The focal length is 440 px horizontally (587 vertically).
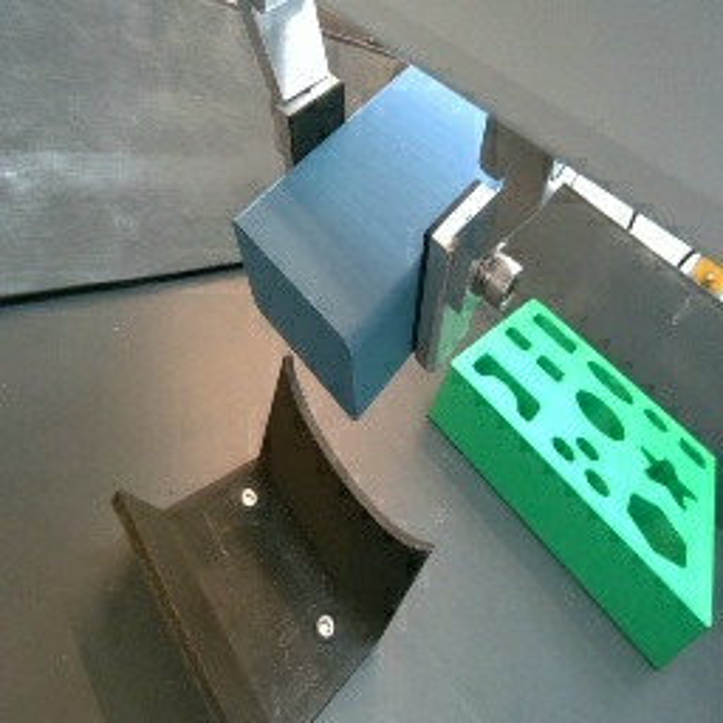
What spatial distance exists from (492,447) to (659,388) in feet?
0.904

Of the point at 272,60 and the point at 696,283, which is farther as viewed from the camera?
the point at 696,283

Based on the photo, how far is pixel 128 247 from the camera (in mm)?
366

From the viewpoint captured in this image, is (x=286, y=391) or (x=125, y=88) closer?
(x=286, y=391)

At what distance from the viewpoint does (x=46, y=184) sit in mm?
329

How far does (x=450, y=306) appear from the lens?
124 millimetres

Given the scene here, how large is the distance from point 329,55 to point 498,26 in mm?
561

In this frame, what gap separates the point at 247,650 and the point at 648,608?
11.47 inches

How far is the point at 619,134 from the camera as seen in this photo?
6.3 centimetres

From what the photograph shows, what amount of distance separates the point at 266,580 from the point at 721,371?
51.6 centimetres

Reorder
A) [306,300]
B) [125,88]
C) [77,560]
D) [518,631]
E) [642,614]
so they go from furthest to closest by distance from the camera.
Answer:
1. [125,88]
2. [642,614]
3. [518,631]
4. [77,560]
5. [306,300]

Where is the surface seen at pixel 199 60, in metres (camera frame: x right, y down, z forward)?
(-0.151, -0.221, 0.427)

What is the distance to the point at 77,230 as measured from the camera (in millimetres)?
340

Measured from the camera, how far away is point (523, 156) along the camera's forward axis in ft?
0.320

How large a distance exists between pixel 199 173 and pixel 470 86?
1.283 ft

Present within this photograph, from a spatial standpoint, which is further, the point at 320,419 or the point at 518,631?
the point at 320,419

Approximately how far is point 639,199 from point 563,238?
1.826 feet

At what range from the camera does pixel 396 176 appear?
5.15 inches

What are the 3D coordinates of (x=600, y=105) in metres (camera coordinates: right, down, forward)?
(0.036, -0.028, 0.064)

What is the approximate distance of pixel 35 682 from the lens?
194mm

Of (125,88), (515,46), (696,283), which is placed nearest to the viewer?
(515,46)

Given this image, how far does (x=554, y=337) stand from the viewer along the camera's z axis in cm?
52.8

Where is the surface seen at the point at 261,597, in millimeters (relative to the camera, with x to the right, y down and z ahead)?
(-52, 100, 247)
